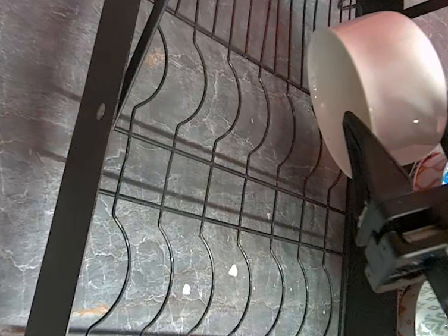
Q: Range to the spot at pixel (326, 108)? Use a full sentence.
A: From the lens, the spot at pixel (326, 108) is about 316 millimetres away.
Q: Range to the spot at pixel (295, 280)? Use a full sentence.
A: From the lens, the spot at pixel (295, 280) is about 380 millimetres away.
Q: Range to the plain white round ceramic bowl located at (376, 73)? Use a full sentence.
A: From the lens, the plain white round ceramic bowl located at (376, 73) is about 257 millimetres away.
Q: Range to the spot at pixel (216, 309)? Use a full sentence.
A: From the lens, the spot at pixel (216, 309) is about 314 millimetres away.
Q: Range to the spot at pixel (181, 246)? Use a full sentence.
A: From the lens, the spot at pixel (181, 246) is about 295 millimetres away.
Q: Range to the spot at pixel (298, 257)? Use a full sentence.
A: From the lens, the spot at pixel (298, 257) is about 382 millimetres away.
